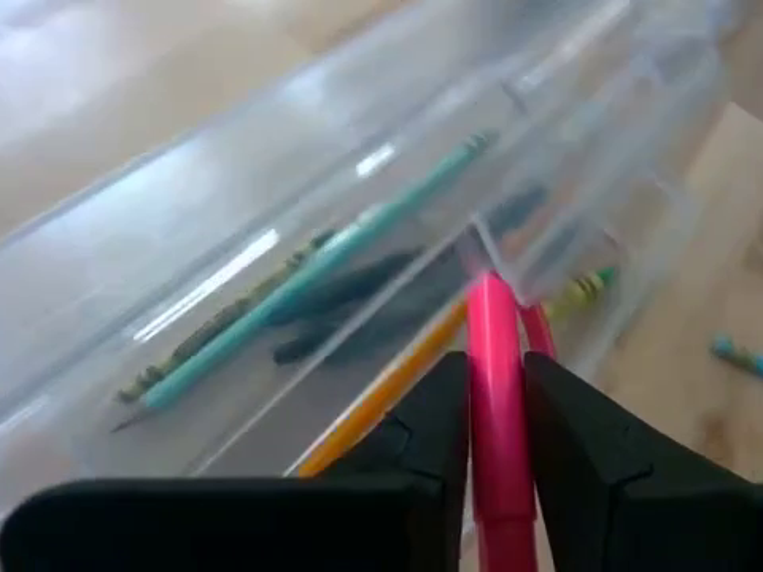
> Do you know how far the fingertips are from the teal pencil at (364, 231)? Answer in centimetres. Tell me briefly.
Approximately 11.9 cm.
